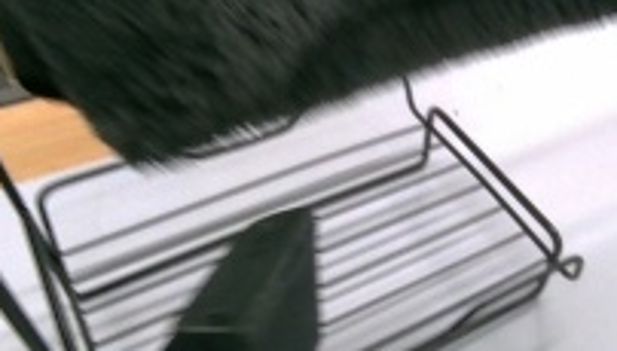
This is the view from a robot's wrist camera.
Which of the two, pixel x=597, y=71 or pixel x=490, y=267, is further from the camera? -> pixel x=597, y=71
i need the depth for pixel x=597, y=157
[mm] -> ~385 millimetres
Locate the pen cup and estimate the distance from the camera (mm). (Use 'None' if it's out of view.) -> None
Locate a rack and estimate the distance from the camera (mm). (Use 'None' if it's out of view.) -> x=432, y=251, 337 millimetres
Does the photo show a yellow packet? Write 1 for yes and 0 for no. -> 0
